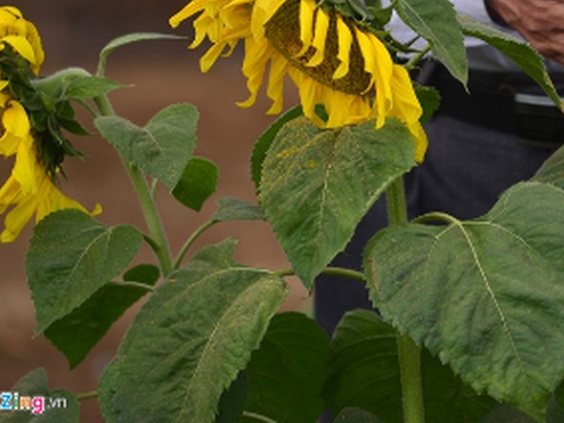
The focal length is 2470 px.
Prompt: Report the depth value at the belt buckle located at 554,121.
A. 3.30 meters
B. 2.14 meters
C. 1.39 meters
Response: B

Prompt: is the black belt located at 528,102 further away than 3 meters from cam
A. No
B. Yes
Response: A

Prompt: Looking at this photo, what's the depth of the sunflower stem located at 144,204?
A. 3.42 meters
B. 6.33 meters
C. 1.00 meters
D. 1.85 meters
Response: D

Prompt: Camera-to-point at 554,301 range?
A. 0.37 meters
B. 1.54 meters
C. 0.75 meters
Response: B

